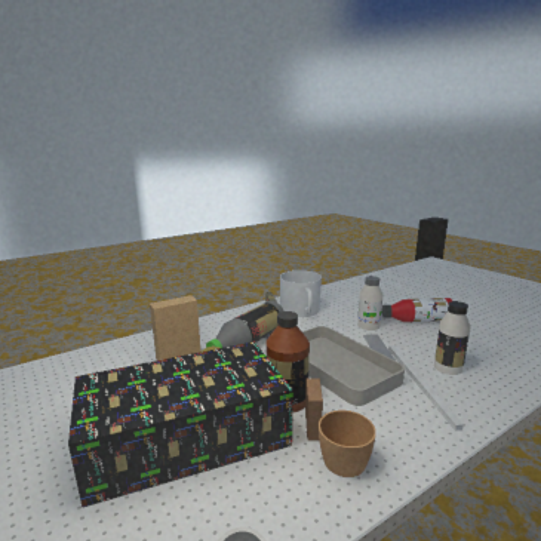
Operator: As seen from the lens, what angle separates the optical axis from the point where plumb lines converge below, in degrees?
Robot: 73
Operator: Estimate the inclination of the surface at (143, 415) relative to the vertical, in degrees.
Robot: 90
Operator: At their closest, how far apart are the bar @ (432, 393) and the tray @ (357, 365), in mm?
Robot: 19
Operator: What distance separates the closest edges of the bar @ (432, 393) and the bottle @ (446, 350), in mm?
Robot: 44
